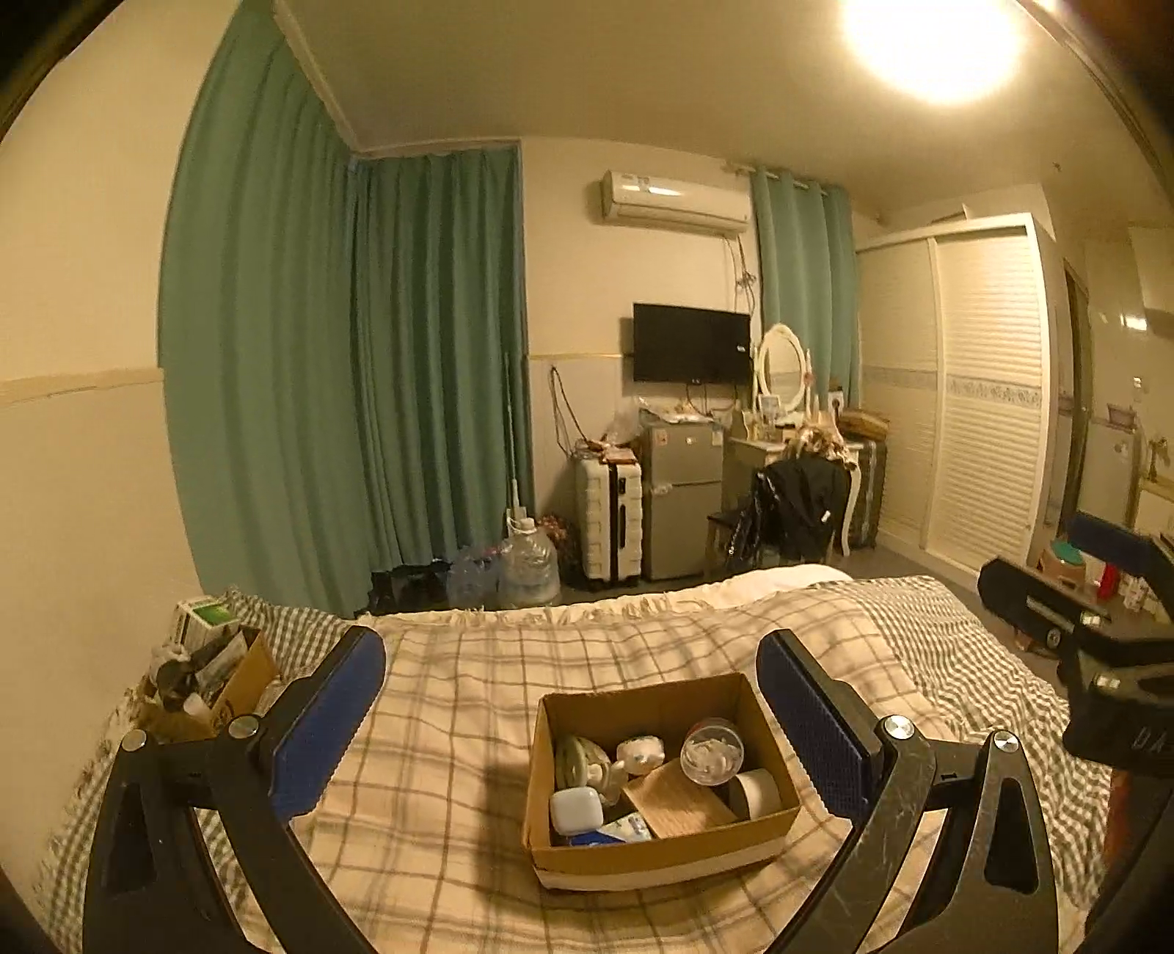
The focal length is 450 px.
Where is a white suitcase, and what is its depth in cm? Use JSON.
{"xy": [608, 514], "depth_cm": 214.1}
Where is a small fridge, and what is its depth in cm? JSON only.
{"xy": [678, 500], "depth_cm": 221.0}
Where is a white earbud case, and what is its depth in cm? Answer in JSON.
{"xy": [577, 809], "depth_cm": 35.4}
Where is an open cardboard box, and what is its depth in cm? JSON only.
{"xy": [660, 843], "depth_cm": 25.7}
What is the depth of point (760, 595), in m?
0.896
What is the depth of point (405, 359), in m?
2.219
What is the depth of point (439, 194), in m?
2.030
